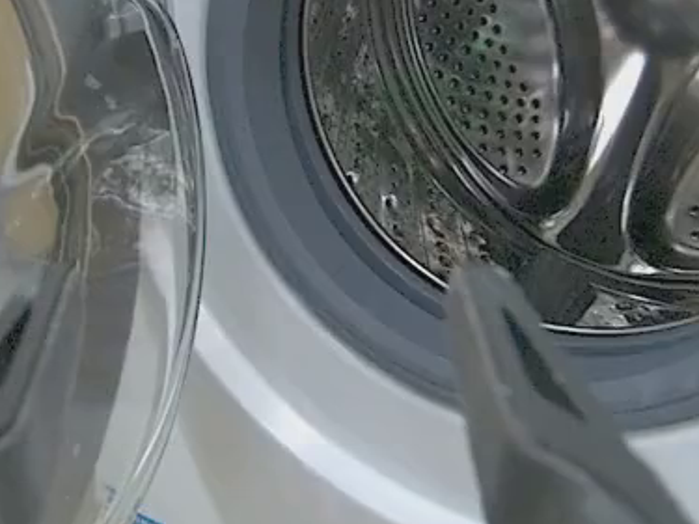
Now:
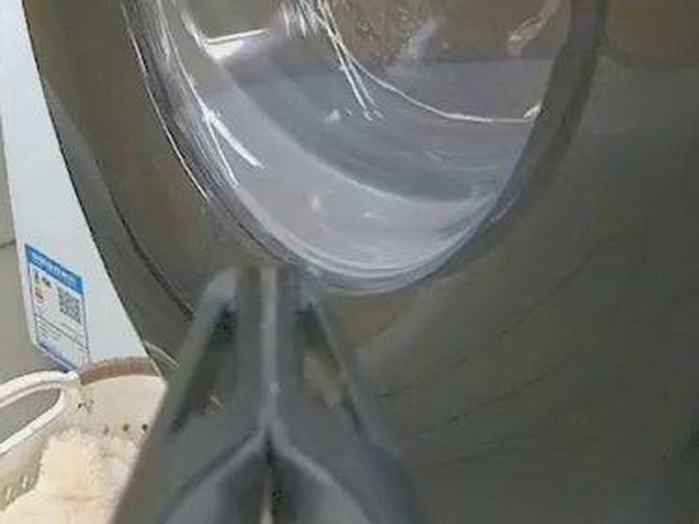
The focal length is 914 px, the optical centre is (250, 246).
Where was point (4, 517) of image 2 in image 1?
out of view
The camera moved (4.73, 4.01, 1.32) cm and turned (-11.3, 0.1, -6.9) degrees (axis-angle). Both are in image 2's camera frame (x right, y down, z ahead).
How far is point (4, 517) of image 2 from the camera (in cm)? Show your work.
In image 1: out of view, so can't triangulate
Depth ≈ 52.3 cm
